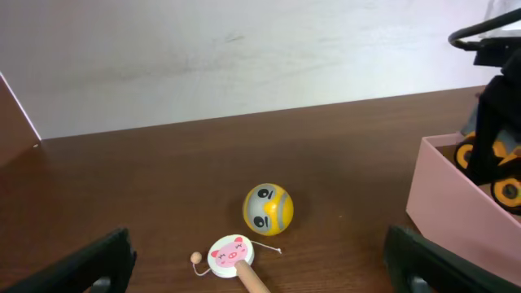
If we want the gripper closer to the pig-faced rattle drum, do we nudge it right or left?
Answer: left
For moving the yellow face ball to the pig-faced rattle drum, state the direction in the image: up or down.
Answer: down
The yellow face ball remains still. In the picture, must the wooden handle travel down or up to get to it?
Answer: up
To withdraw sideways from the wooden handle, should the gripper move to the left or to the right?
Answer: right
